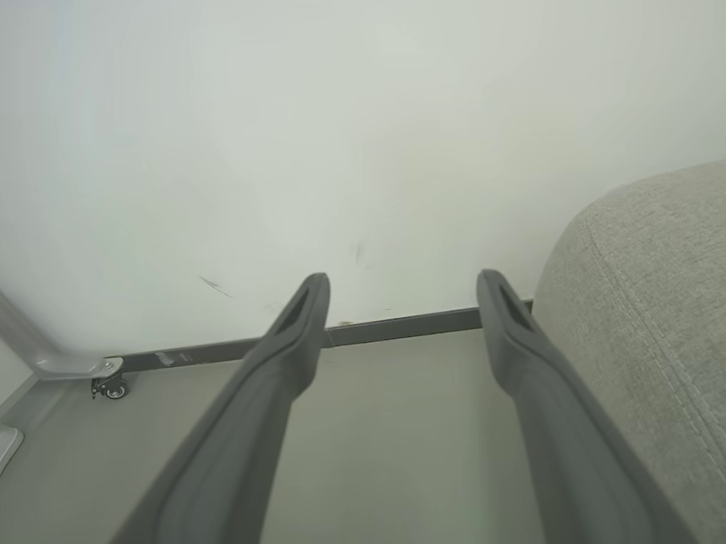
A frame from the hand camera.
As far as I can tell, the spot at column 398, row 288 is 23.4 inches from the camera.
From the caster at pixel column 116, row 387 to the spot at column 121, row 181 it is 16.6 inches.
Relative to the camera, the spot at column 428, row 427 is deeper than the spot at column 720, row 263 by 13.6 inches.
As far as I can tell, the caster at pixel column 116, row 387 is 29.0 inches from the camera.
